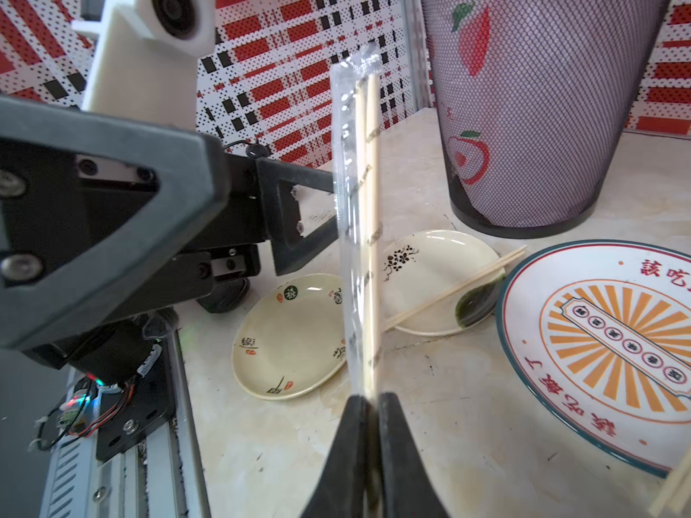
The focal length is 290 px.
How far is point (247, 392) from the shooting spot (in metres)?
0.289

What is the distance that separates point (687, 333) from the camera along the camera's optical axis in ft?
0.701

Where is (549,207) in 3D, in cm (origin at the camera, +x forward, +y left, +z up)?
(31.5, -23.7, 5.6)

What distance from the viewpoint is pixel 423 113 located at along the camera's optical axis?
759 millimetres

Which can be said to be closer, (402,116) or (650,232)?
(650,232)

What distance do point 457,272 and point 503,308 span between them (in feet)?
0.258

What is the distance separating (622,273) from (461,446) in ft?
0.736

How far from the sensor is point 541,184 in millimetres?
297

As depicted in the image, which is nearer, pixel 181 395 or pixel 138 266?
pixel 138 266

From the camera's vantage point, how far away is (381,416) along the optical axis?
8.6cm

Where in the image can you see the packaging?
(352, 202)

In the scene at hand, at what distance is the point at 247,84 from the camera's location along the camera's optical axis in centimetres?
59.7

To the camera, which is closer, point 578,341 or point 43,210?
point 43,210

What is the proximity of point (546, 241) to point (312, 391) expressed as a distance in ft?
1.028

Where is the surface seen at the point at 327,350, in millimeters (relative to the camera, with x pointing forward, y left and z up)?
(314, 17, -91)

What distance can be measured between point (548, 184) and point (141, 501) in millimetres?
477

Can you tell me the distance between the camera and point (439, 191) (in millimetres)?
472

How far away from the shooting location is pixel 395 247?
0.381 metres
